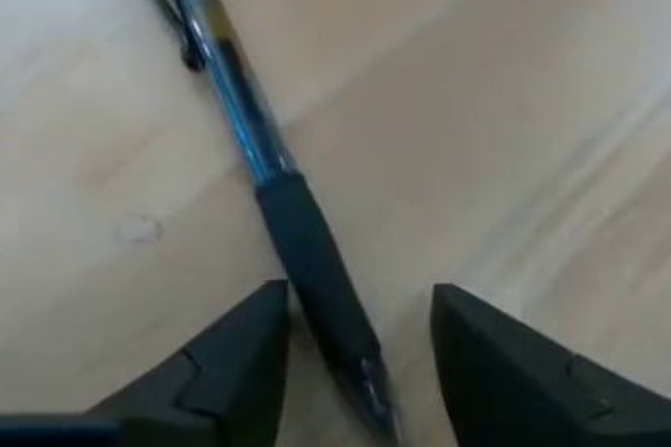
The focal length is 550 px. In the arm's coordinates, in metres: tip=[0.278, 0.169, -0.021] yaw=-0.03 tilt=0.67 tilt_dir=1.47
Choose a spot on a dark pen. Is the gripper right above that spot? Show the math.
Dark pen: pixel (265, 186)
Spot straight below the gripper: (369, 310)
Error right in the image ≈ -0.021 m
Error up in the image ≈ 0.020 m
Image right, in the arm's axes = (cos(yaw), sin(yaw)) = (cos(-0.03), sin(-0.03)) = (1.000, -0.030)
Image up, in the arm's axes = (-sin(yaw), cos(yaw)) = (0.030, 1.000)
Move = error right × image right + error up × image up = -0.021 × (1.000, -0.030) + 0.020 × (0.030, 1.000) = (-0.020, 0.021) m
Target = tip + move = (0.278, 0.169) + (-0.020, 0.021) = (0.258, 0.190) m
Length of the move = √((-0.020)² + 0.021²) = 0.029 m
Lined up (within 0.02 m)? 0.029 ≥ 0.02, so no
